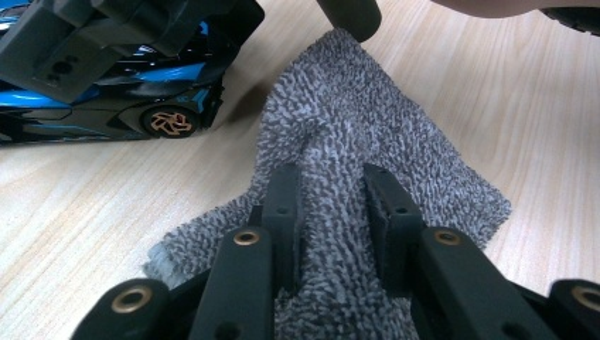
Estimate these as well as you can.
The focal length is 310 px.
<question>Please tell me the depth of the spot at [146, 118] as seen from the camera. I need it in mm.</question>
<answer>approx. 126 mm</answer>
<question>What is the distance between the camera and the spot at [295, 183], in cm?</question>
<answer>approx. 8.3 cm</answer>
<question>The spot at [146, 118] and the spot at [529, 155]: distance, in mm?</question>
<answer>approx. 195 mm</answer>
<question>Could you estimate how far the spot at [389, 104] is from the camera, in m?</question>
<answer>approx. 0.119 m</answer>
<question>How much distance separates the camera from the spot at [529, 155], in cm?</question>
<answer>approx. 16.8 cm</answer>
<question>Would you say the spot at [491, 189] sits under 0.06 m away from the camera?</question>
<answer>no</answer>
